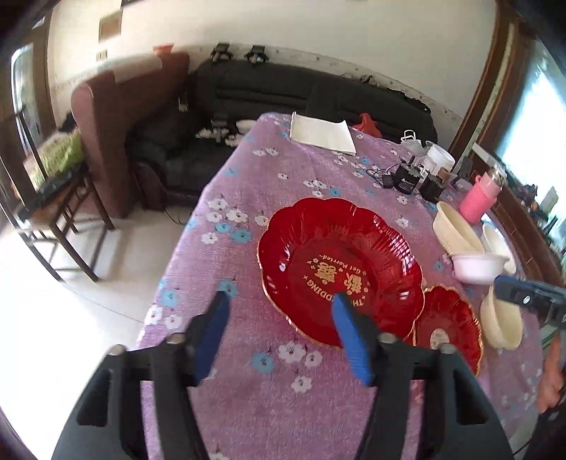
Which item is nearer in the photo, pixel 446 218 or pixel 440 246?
pixel 446 218

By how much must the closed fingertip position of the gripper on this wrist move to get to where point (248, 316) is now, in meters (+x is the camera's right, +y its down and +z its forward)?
(-0.033, 0.044, 0.078)

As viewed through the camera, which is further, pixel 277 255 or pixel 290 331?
pixel 277 255

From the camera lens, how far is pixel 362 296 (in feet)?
0.823

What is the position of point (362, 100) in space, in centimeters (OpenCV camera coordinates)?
(54.5, -92.6, 117.6)

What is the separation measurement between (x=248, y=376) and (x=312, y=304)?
10.5 centimetres

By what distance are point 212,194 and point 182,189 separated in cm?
89.8

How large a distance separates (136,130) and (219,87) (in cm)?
60.2

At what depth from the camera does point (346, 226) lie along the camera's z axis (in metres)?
0.290

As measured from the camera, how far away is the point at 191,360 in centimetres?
6.6

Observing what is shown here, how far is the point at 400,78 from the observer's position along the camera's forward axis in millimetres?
1143

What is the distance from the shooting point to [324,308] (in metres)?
0.233

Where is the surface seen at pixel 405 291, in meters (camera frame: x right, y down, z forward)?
(0.153, 0.066, 0.232)

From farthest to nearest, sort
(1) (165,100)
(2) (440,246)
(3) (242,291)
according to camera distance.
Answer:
(1) (165,100) > (2) (440,246) > (3) (242,291)

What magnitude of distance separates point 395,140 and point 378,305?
57.97 inches

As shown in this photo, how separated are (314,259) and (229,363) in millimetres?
163

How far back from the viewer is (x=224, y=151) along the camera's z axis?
103.4 cm

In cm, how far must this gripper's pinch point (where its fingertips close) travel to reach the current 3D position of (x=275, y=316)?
9.7

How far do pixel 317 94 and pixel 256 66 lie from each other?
1.469ft

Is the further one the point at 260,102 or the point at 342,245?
the point at 260,102

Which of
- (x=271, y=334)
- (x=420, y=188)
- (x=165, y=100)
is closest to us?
(x=271, y=334)

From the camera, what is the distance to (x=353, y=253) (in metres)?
0.292

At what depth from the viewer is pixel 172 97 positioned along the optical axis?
1.097 meters

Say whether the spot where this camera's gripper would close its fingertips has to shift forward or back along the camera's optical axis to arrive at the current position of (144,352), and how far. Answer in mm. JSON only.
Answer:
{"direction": "back", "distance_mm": 64}

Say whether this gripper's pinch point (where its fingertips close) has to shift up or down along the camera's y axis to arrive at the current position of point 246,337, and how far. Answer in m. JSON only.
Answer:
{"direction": "down", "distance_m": 0.060}

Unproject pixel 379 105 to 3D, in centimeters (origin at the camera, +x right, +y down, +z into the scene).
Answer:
(66.9, -91.1, 118.5)

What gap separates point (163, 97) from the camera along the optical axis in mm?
1018
